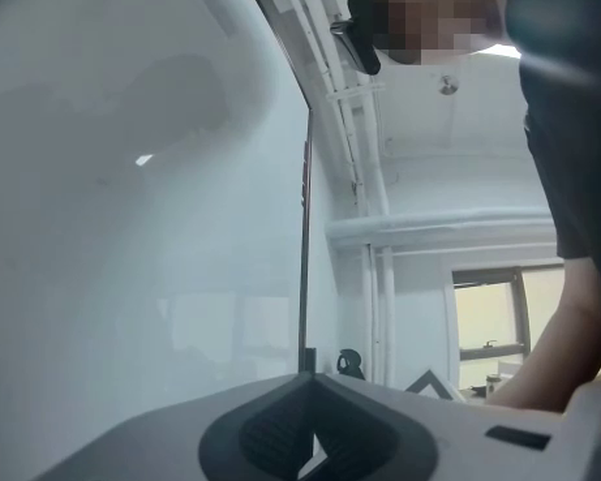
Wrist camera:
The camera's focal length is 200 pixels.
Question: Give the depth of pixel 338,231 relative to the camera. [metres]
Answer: approx. 1.743 m

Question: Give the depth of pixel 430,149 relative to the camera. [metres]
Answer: approx. 2.153 m

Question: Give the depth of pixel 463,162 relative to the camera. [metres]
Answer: approx. 1.923 m

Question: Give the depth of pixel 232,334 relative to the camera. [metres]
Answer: approx. 0.154 m

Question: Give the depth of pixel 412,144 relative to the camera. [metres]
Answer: approx. 2.253 m

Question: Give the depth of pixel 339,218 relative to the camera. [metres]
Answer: approx. 2.183 m

